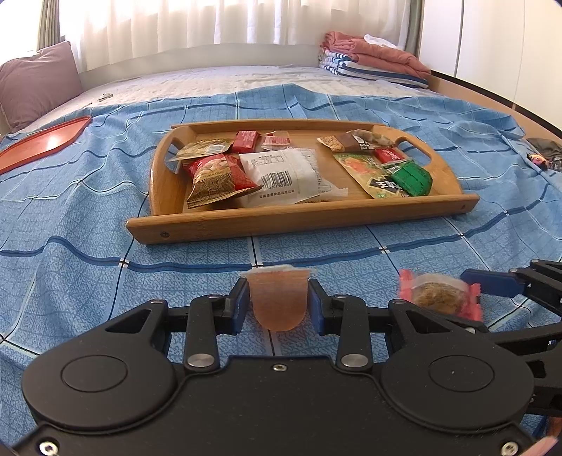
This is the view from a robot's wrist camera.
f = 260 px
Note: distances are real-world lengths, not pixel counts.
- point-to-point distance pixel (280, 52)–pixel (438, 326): 164.1 centimeters
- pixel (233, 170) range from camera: 22.5 centimeters
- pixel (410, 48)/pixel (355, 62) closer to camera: Pixel (355, 62)
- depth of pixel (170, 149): 29.6 centimeters
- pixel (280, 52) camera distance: 133.7 centimeters
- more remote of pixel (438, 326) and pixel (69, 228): Pixel (69, 228)
